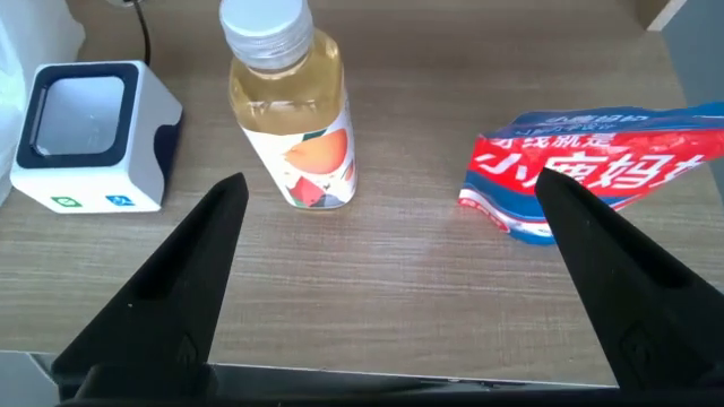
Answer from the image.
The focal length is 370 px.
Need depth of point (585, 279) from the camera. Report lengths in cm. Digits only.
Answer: 9.2
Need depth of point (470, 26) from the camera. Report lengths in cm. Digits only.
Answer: 38.9
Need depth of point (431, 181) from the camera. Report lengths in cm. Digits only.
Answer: 32.1
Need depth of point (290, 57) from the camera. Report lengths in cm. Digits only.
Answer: 16.3
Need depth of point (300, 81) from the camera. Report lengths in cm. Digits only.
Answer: 17.4
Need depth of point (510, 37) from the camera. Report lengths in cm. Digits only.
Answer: 38.1
